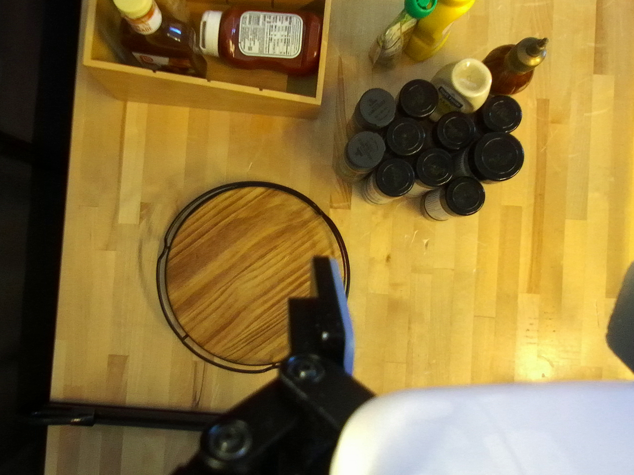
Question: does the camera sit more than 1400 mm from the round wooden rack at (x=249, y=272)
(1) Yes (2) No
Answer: (2)

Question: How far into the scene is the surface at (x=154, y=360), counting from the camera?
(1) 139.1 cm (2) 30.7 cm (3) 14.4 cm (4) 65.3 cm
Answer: (4)

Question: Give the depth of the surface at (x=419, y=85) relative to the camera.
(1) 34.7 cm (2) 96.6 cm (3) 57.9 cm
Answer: (3)

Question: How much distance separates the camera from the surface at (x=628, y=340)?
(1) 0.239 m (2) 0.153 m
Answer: (2)

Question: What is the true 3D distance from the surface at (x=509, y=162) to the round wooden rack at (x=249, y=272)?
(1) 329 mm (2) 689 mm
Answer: (1)

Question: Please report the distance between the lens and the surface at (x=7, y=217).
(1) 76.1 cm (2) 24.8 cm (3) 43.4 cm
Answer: (1)

